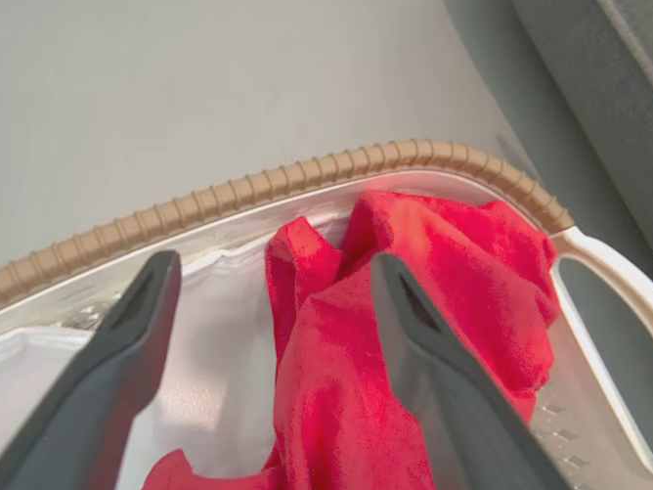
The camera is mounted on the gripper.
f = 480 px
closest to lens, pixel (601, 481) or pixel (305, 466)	pixel (305, 466)
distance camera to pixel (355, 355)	17cm
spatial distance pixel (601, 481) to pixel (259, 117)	29cm
